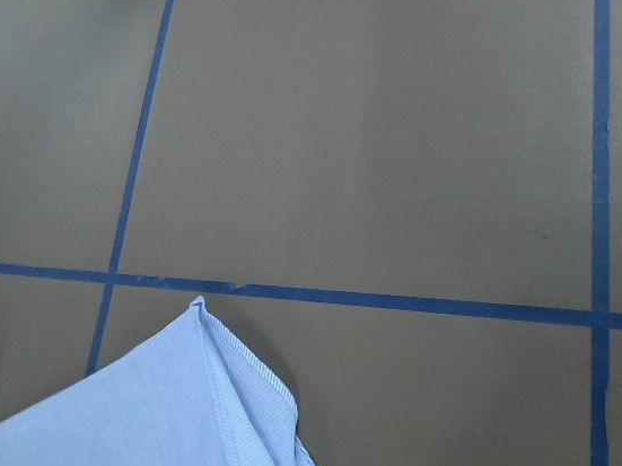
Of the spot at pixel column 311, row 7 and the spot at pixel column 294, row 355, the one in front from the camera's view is the spot at pixel column 294, row 355.
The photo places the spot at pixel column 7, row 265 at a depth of 52.6 centimeters.
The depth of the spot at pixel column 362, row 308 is 38.0 centimeters.
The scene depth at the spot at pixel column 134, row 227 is 47.6 centimeters.
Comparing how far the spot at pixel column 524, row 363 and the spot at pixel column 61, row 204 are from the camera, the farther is the spot at pixel column 61, row 204.
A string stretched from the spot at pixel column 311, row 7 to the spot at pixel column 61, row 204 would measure 30.5 centimeters.
